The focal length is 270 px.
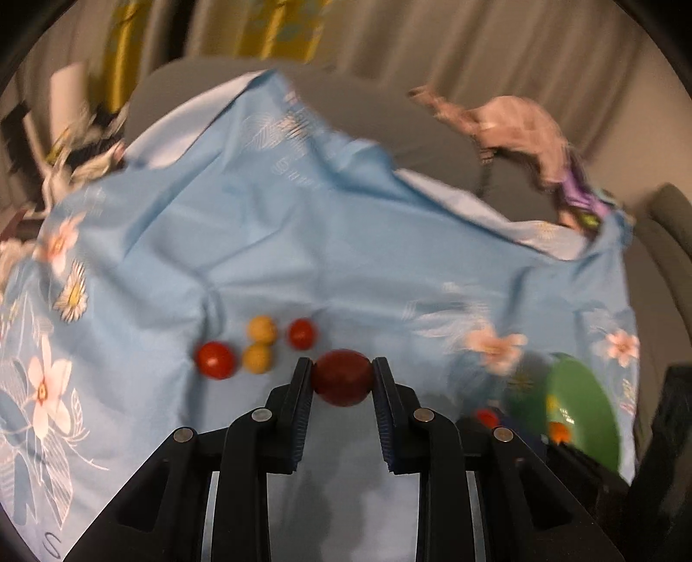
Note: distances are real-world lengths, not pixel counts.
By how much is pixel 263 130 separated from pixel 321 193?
0.488ft

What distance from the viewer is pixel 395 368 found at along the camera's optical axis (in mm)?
249

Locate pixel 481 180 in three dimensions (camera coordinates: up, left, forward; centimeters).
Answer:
(24.2, -28.6, 46.8)

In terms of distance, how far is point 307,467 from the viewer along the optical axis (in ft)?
0.565

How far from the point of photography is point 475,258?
424 millimetres

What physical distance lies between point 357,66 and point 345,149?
0.539 metres

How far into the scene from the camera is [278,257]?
26.1 cm

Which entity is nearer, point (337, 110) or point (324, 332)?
point (324, 332)

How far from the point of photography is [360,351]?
25.0 cm

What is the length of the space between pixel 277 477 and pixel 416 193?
472mm

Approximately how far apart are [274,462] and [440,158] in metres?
0.526

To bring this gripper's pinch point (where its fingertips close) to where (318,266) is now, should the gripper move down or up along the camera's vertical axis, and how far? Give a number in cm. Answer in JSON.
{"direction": "up", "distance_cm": 6.5}

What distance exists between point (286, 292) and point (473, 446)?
197 millimetres

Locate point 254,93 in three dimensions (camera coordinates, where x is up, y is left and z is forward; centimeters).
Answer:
(32.7, 14.5, 32.0)

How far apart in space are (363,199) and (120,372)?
429mm

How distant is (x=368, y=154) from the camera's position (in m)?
0.385

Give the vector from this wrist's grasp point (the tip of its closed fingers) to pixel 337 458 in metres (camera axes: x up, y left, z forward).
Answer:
(-0.094, 0.005, 0.053)

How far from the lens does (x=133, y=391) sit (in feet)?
0.506

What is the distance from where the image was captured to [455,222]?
49.0 cm

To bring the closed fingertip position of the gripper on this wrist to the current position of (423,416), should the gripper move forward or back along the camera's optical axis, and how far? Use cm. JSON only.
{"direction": "back", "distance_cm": 5.2}

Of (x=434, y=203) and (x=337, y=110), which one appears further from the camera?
(x=434, y=203)

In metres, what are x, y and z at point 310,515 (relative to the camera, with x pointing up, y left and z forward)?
(-0.163, 0.025, 0.146)

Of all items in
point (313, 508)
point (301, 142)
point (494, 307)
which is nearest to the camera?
point (313, 508)

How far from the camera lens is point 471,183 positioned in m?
0.467

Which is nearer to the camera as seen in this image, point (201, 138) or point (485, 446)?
point (485, 446)

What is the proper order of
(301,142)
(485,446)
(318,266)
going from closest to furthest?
(485,446)
(318,266)
(301,142)

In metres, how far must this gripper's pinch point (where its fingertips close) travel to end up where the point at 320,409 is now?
0.099
